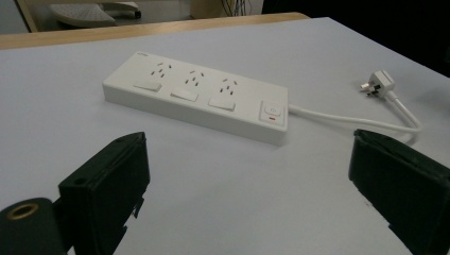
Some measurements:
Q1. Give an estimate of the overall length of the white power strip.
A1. around 8.2 inches

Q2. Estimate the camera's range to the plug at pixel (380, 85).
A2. Roughly 14.0 inches from the viewpoint.

